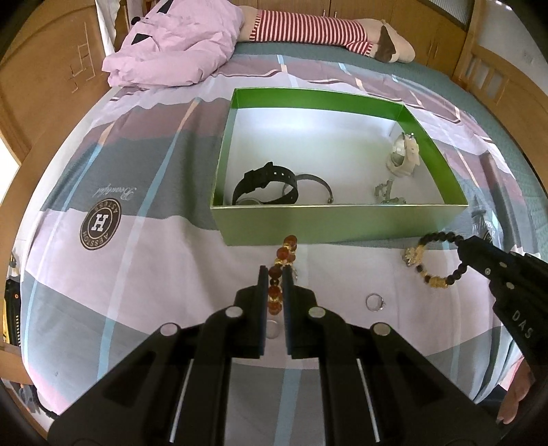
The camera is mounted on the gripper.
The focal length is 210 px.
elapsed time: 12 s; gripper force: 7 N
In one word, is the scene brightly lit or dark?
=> Bright
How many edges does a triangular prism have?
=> Nine edges
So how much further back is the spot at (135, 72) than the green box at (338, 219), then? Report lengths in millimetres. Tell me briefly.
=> 155 millimetres farther.
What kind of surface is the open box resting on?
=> It is resting on a bed covered with a striped bedspread.
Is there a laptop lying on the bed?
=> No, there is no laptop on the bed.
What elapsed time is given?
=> 12 s
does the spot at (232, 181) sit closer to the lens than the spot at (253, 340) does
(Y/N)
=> N
